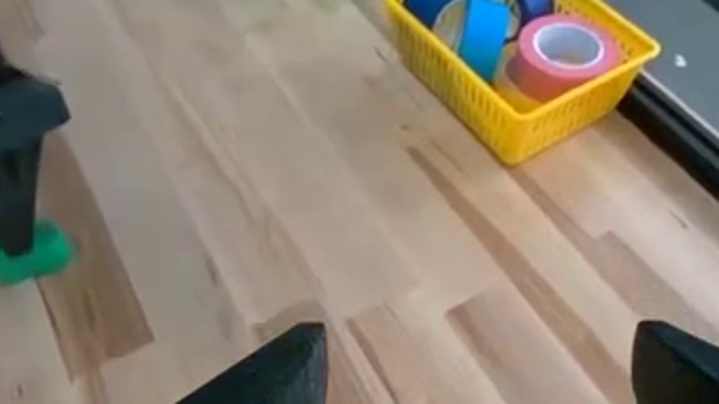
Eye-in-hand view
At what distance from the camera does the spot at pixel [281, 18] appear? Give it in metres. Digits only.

0.525

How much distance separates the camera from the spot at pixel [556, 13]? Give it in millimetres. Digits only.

454

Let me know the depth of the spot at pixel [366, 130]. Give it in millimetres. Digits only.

448

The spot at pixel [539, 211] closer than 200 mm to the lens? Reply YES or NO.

NO.

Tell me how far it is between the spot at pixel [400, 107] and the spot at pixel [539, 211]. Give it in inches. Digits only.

4.7

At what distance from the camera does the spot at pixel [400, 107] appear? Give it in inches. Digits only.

18.1

